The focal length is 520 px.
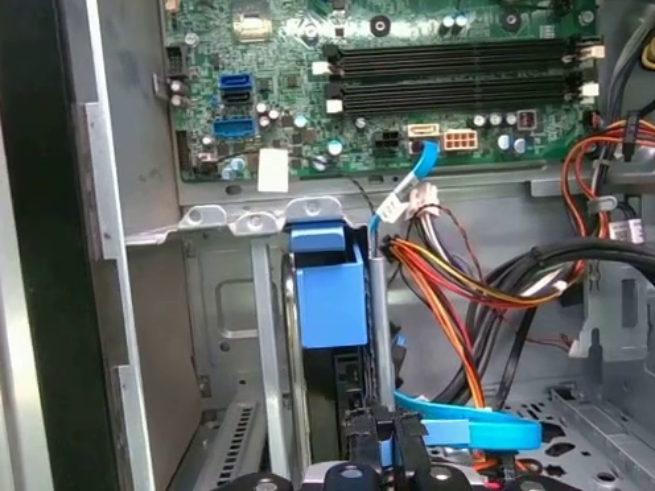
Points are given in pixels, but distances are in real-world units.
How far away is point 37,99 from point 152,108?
5.30 inches

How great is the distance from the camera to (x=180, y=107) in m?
0.300

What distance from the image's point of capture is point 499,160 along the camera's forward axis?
30.8 cm

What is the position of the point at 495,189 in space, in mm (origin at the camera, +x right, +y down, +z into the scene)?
(104, -35, 319)

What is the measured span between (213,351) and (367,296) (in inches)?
7.12

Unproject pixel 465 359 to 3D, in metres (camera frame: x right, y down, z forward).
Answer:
(0.070, 0.058, 0.261)

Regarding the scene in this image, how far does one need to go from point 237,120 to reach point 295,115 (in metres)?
0.033

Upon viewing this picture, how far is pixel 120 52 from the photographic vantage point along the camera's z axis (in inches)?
9.32

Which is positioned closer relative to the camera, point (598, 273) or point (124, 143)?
point (124, 143)

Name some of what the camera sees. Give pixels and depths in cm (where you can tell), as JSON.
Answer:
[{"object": "disk", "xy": [326, 300], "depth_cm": 17.0}, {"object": "green motherboard", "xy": [373, 42], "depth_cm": 29.9}, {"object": "flat blue cable", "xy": [465, 428]}]

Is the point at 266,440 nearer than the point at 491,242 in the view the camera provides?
Yes

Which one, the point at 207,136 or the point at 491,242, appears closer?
the point at 207,136

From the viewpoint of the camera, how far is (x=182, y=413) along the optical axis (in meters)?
0.275

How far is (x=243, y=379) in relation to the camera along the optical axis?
333mm

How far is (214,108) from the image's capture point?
302 millimetres

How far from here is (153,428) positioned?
227mm

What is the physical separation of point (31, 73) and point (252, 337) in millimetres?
217

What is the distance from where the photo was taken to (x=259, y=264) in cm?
17.1
